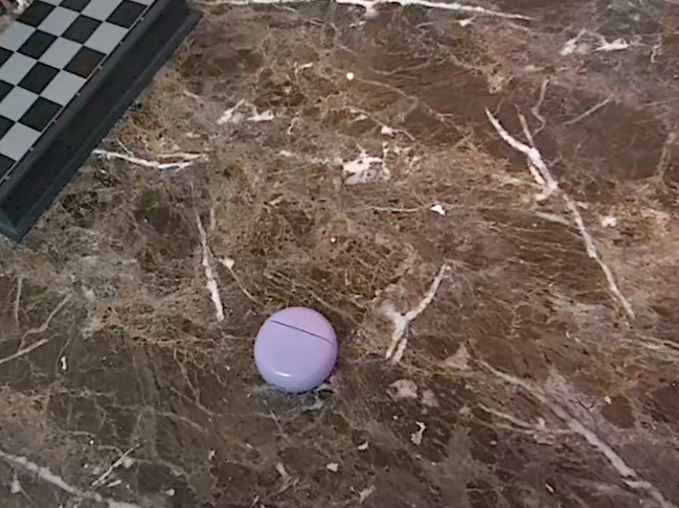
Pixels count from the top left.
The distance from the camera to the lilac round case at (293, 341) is 16.3 in.
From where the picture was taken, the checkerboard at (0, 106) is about 21.7 in away.
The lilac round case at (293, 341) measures 1.9 in across.
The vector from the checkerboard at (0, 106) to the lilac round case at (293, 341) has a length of 12.2 in.
